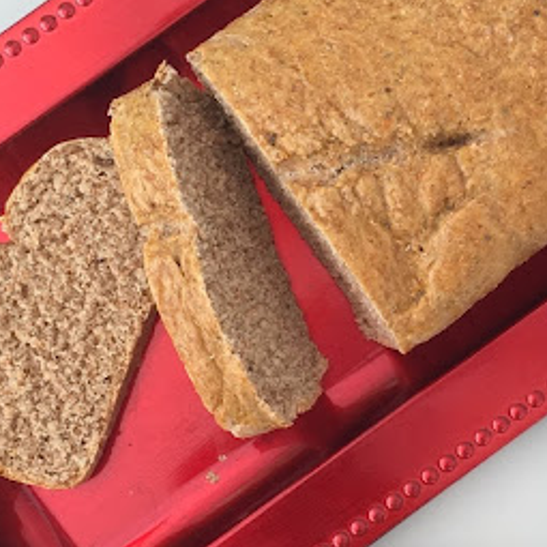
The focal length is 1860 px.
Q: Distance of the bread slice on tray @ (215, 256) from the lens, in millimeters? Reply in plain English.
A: In this image, the depth of the bread slice on tray @ (215, 256) is roughly 464 millimeters.
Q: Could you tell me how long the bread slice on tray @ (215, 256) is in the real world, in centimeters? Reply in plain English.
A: The longest side of the bread slice on tray @ (215, 256) is approximately 9.1 centimeters.
